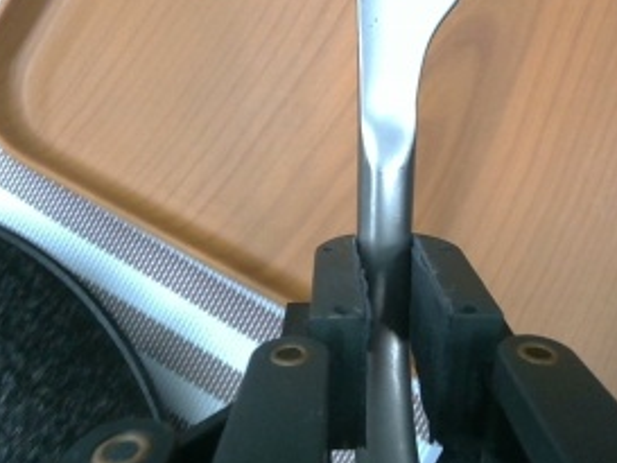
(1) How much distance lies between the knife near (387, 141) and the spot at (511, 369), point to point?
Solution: 4.7 cm.
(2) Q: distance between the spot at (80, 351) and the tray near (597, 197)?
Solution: 17.2 cm.
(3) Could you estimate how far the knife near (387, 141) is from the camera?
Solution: 9.1 cm.
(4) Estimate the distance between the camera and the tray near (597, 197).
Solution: 15.5 cm.
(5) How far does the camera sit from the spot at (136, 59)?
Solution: 17.7 cm.
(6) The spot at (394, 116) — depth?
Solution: 9.0 cm.
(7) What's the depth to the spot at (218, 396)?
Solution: 16.5 cm.
